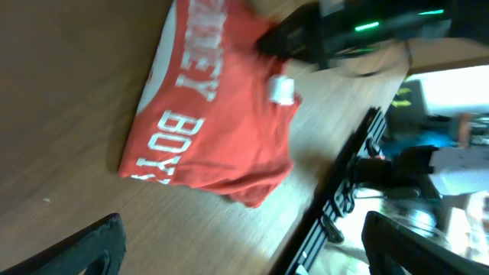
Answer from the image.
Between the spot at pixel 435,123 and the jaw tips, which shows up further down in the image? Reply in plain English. In the image, the jaw tips appear further down.
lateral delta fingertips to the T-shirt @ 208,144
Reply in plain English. With respect to the gripper tips, the lateral displacement of the T-shirt @ 208,144 is 0.04 m to the left.
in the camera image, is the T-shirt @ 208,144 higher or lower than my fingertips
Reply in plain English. In the camera image, the T-shirt @ 208,144 appears higher than the fingertips.
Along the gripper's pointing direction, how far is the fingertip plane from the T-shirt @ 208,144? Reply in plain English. To be level with the T-shirt @ 208,144, the gripper must still advance 0.17 m.
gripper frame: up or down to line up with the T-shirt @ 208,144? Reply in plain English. To aim directly at the T-shirt @ 208,144, the end effector must shift, in its own frame, down.
